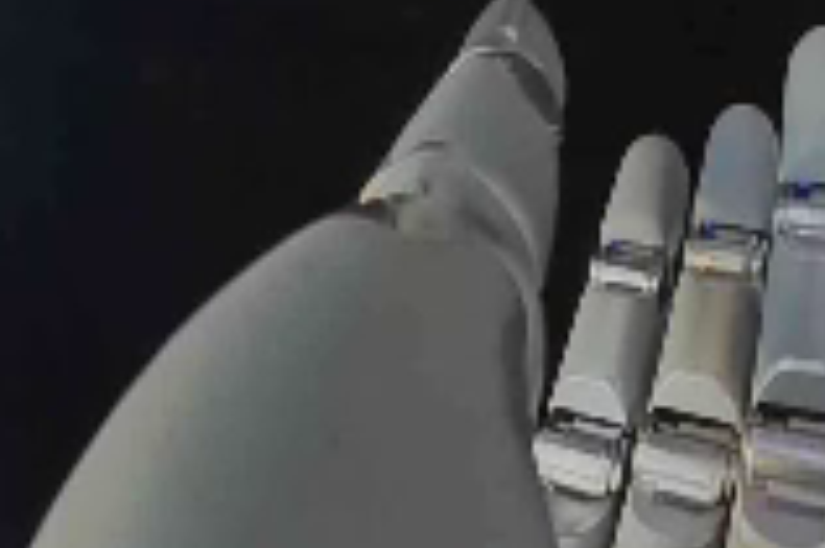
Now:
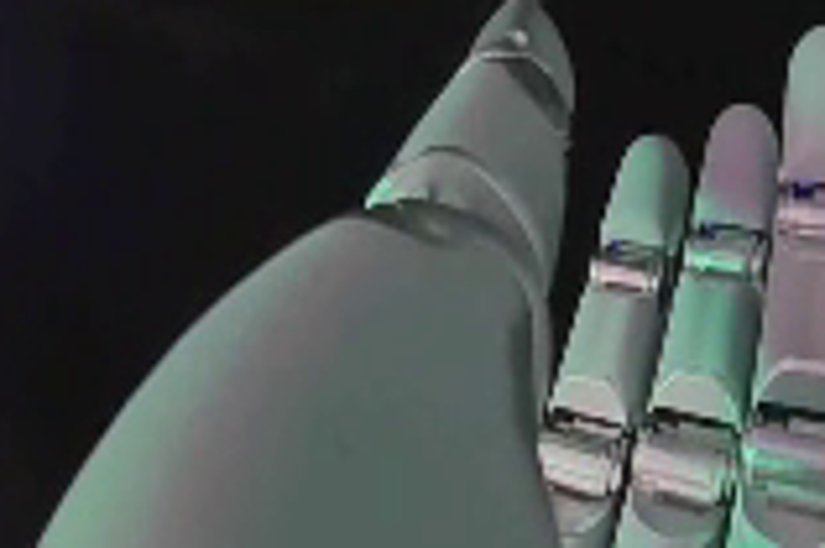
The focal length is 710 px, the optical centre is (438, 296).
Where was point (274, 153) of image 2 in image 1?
[264, 222]
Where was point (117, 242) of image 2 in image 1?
[104, 297]
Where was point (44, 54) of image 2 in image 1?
[39, 97]
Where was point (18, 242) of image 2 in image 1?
[5, 286]
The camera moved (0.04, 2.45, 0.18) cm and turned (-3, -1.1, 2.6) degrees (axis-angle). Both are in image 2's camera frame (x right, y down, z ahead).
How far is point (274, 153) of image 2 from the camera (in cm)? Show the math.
In image 1: (264, 222)
Lens distortion: too large to triangulate
Depth by eye ≈ 64.2 cm
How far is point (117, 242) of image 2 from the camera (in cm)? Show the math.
In image 1: (104, 297)
Lens distortion: too large to triangulate
Depth by eye ≈ 67.9 cm
